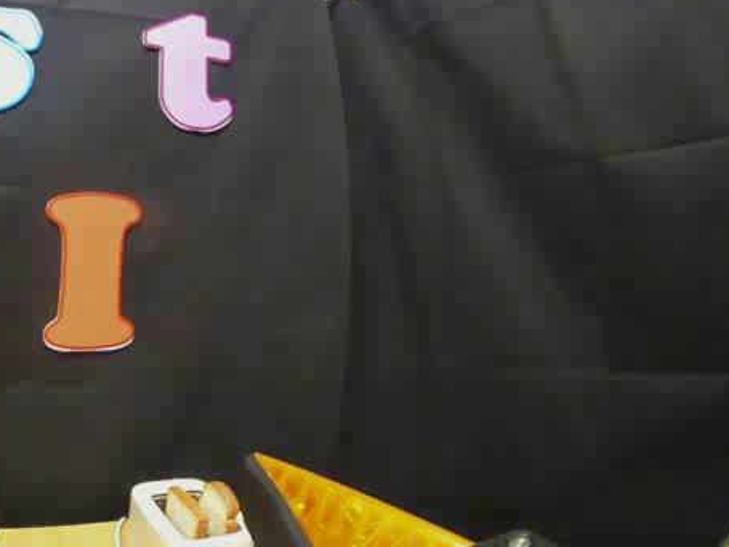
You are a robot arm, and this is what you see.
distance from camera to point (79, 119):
735mm
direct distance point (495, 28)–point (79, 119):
825mm
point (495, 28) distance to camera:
911mm
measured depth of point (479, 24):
933mm
